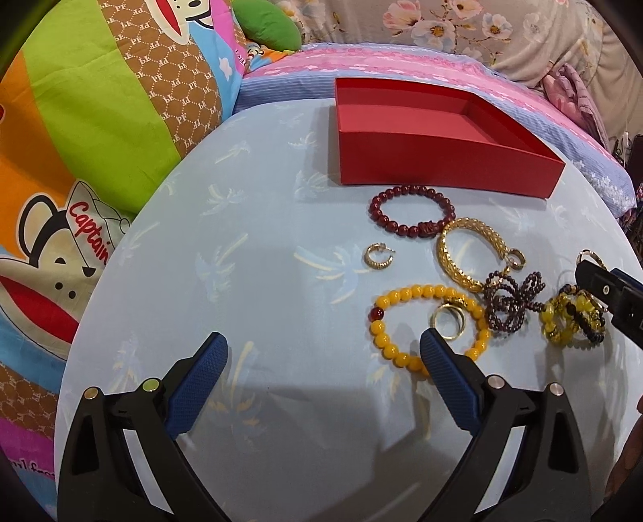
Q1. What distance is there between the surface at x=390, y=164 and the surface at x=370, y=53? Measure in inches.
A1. Best guess: 32.1 in.

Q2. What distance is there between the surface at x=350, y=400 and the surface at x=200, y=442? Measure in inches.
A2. Best guess: 3.2 in.

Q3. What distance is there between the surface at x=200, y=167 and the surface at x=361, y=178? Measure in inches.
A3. Best guess: 7.2 in.

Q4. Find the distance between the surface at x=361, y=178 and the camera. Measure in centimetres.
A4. Looks like 19.2 cm.

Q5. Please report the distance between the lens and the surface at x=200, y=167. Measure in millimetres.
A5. Around 246 mm.

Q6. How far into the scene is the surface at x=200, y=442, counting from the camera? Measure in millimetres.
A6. I'd say 90 mm.

